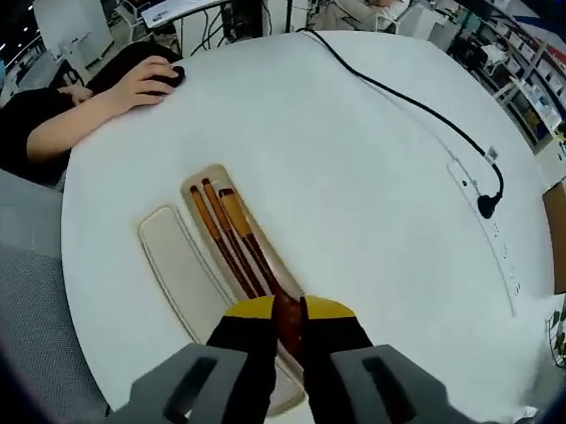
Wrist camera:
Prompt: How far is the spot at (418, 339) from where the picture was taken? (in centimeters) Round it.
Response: 16 centimeters

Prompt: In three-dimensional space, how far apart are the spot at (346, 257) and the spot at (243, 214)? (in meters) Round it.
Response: 0.10 meters

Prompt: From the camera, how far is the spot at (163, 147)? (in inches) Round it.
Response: 9 inches

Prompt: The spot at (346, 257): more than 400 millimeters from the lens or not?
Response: Nope

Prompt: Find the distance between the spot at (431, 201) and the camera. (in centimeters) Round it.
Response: 22 centimeters

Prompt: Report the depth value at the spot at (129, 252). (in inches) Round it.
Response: 7 inches

